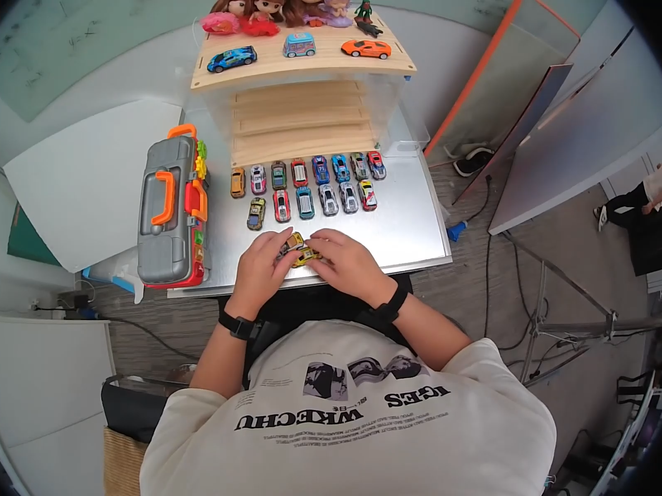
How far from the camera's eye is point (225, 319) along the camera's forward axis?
394 mm

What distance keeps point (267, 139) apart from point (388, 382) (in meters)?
0.512

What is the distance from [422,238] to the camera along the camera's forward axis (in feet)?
1.648

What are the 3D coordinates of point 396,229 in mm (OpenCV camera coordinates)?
(131, -38, 502)

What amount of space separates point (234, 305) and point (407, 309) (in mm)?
285

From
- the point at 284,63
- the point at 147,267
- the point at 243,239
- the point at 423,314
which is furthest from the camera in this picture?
the point at 243,239

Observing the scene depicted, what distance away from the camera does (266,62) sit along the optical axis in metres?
0.274

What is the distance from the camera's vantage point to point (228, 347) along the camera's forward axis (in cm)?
37.2

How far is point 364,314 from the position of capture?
1.444 ft

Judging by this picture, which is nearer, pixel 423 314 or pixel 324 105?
pixel 423 314

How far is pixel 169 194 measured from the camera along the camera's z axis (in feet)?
1.090

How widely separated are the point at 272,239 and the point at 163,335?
3.622ft

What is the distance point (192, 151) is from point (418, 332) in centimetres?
49.3

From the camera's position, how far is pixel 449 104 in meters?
0.925

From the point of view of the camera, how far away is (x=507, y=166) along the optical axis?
1465 mm

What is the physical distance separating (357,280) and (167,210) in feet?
1.039

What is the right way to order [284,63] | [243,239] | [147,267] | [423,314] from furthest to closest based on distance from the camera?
[243,239], [423,314], [147,267], [284,63]

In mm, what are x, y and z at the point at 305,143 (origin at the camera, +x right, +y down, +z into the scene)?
(-55, -229, 521)

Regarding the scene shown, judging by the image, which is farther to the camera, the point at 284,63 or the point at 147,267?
the point at 147,267

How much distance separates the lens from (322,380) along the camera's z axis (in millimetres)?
276

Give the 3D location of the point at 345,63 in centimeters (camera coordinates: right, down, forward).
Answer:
(2.5, -25.9, 28.9)

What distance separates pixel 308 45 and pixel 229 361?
495mm
